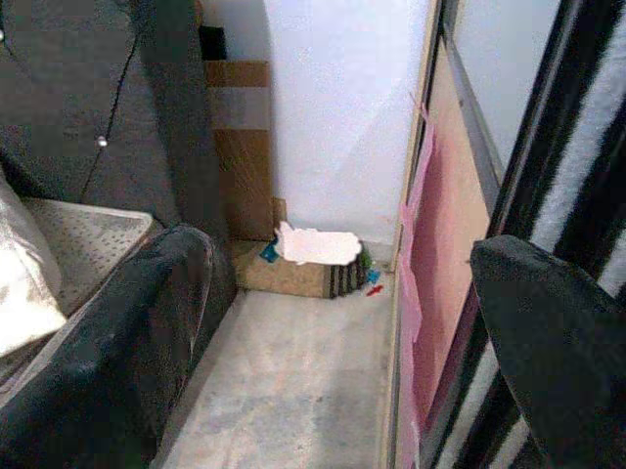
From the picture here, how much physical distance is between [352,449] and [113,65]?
2.744 ft

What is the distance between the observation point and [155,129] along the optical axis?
0.70 m

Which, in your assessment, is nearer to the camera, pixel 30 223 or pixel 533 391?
pixel 533 391

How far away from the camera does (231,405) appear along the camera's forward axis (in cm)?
87.8

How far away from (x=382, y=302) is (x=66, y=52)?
91.1cm

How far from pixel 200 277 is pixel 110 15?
0.68 m

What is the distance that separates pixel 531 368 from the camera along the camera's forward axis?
0.251 ft

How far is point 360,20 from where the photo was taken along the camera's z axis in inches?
36.32

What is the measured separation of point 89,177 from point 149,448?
33.77 inches

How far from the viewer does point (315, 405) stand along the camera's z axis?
87.9 cm

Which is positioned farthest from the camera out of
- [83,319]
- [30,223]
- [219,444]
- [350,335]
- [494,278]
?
[350,335]

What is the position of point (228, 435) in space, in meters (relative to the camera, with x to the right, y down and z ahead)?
(-0.177, 0.428, 0.832)

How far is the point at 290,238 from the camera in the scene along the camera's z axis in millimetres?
1199

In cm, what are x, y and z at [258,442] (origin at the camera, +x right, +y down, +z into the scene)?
(-11.2, 43.6, 82.2)

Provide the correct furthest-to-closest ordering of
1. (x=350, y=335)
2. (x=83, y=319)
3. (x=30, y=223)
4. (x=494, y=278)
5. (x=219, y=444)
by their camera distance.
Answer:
1. (x=350, y=335)
2. (x=219, y=444)
3. (x=30, y=223)
4. (x=494, y=278)
5. (x=83, y=319)

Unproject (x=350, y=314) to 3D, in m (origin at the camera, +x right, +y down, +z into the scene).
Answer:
(0.103, 0.227, 1.088)

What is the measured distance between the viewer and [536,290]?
0.07 metres

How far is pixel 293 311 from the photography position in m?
1.09

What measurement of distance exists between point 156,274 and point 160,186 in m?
0.76

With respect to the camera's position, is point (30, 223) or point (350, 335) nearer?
point (30, 223)

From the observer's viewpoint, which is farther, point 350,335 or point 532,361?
point 350,335

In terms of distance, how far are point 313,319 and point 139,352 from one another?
1.03 m

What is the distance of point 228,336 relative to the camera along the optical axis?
3.356 ft
